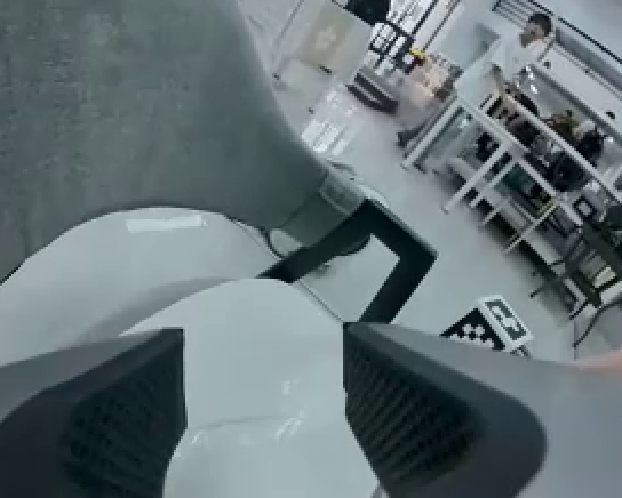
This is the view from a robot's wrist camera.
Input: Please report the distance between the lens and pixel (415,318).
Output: 1.57 metres
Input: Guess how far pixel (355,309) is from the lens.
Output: 1.29 metres
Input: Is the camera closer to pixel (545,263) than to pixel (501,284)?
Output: no
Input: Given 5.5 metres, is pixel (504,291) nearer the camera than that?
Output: yes
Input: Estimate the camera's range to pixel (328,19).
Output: 1.73 metres
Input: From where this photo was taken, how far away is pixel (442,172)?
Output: 3.42 metres
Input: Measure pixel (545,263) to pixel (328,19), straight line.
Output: 3.02 metres
